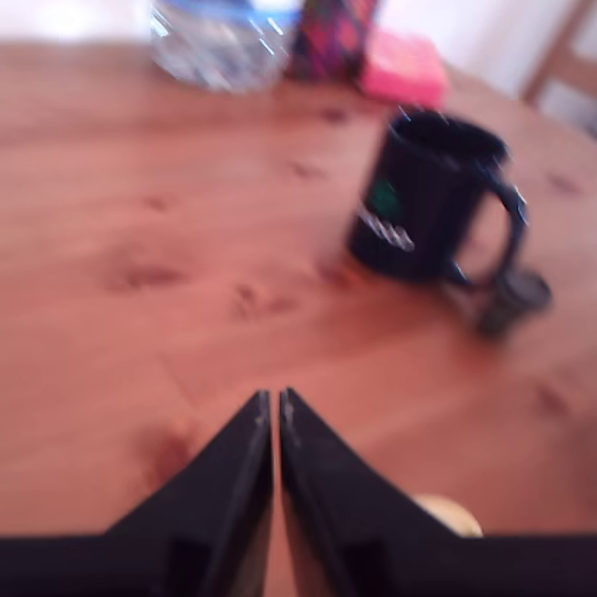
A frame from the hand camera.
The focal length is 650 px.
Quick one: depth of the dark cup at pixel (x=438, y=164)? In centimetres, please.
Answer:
Approximately 39.6cm.
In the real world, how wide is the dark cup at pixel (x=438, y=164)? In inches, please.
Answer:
Approximately 4.0in.
